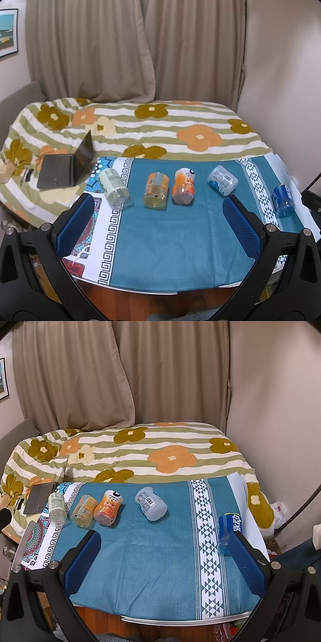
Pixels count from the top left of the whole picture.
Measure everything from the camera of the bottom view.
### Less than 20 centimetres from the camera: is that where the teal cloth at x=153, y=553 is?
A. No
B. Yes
A

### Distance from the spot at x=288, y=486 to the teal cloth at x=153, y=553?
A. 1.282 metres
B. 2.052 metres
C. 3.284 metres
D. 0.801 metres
D

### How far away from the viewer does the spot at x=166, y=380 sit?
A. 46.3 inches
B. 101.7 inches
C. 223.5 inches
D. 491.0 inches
A

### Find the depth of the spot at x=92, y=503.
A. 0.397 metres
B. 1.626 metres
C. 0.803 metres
A

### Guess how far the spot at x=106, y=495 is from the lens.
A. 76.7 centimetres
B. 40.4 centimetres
B

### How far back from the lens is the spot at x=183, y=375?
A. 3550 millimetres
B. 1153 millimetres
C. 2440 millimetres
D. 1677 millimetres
B

